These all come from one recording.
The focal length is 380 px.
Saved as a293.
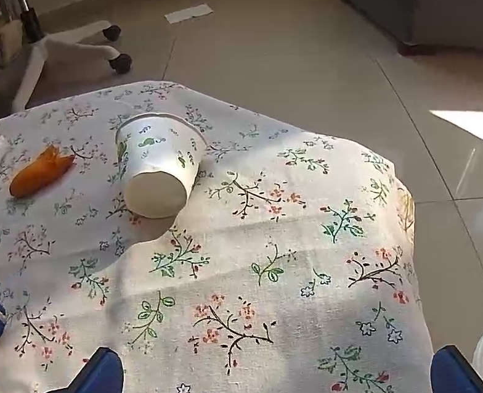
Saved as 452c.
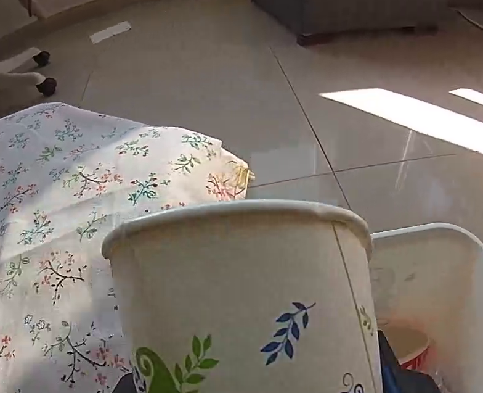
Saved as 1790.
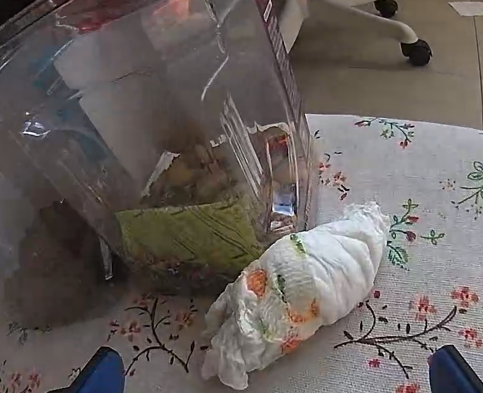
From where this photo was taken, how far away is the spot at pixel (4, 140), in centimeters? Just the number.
12.9
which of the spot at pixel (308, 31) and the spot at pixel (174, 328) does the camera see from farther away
spot at pixel (308, 31)
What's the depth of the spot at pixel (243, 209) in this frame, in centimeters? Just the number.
14.3
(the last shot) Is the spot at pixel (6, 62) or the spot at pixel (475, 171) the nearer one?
spot at pixel (6, 62)
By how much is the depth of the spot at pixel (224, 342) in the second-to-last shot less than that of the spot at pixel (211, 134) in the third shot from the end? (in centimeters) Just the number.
34.8
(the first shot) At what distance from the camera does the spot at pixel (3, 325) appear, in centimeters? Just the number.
26.0
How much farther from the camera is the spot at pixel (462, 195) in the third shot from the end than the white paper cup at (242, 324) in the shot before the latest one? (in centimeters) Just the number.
55.2
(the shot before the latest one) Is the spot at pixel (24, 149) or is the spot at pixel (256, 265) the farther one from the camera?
spot at pixel (24, 149)
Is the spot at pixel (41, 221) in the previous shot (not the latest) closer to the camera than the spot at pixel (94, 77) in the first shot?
Yes.
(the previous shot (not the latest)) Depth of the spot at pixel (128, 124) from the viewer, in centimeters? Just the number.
50.6
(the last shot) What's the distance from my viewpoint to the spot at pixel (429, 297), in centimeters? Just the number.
13.2
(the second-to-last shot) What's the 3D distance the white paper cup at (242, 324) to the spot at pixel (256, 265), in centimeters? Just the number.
1.2
